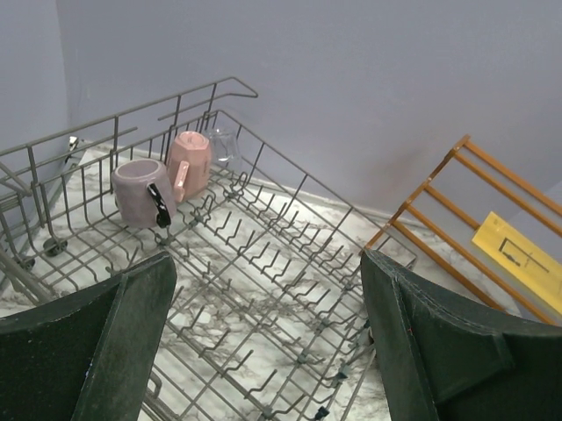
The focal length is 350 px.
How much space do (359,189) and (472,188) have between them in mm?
310

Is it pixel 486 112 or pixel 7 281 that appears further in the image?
pixel 486 112

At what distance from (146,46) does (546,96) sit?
0.819 m

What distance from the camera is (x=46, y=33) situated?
550mm

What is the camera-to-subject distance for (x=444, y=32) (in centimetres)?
62.4

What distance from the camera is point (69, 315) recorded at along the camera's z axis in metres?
0.078

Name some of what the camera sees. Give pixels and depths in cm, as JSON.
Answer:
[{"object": "mauve mug", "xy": [138, 191], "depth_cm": 51.6}]

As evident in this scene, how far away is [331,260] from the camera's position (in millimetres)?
756

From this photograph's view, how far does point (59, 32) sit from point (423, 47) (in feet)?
2.149

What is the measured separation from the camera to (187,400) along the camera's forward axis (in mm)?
484

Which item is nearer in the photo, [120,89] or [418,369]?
[418,369]

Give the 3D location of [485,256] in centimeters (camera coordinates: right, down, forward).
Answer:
(42.0, 8.7, 71.4)

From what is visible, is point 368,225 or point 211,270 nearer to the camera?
point 211,270

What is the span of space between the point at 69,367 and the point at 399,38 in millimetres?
707

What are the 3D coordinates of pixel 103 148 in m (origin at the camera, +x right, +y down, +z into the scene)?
(-0.398, -0.146, 0.751)

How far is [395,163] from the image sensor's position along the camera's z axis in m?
0.842

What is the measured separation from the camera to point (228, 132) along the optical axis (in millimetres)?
697

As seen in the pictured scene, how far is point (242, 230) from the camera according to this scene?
0.734 meters
